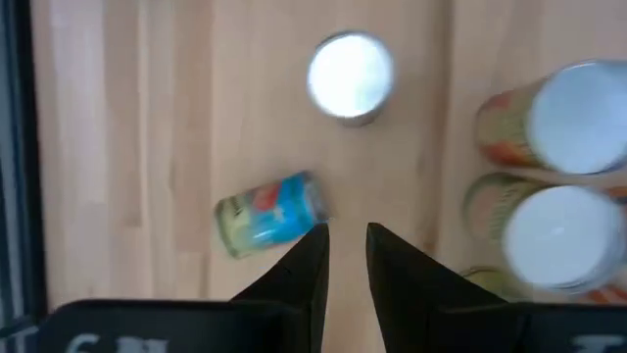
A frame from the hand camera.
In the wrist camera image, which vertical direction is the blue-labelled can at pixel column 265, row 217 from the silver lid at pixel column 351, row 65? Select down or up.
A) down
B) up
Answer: A
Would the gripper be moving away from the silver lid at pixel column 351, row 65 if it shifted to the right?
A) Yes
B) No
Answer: B
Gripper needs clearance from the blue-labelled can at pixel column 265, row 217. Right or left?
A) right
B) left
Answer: A
